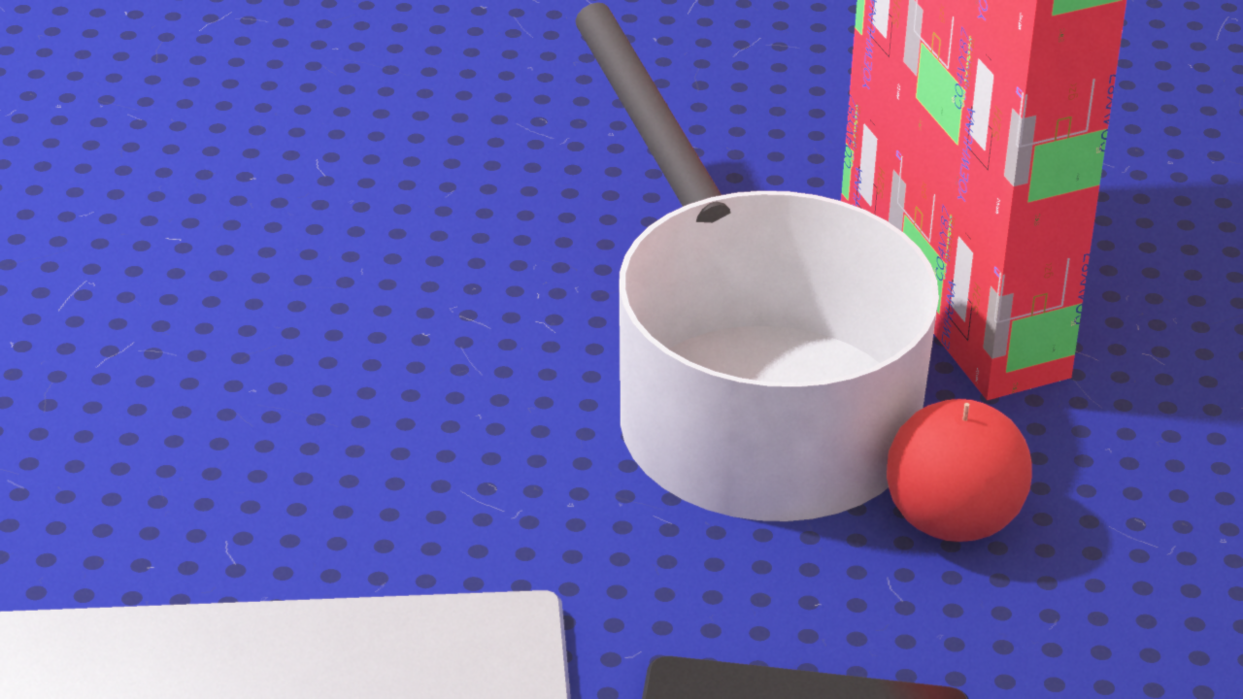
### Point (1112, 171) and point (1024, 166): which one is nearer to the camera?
point (1024, 166)

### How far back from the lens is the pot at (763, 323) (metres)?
1.74 meters

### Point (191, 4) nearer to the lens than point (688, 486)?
no

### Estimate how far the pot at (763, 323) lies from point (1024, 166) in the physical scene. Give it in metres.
0.21 meters

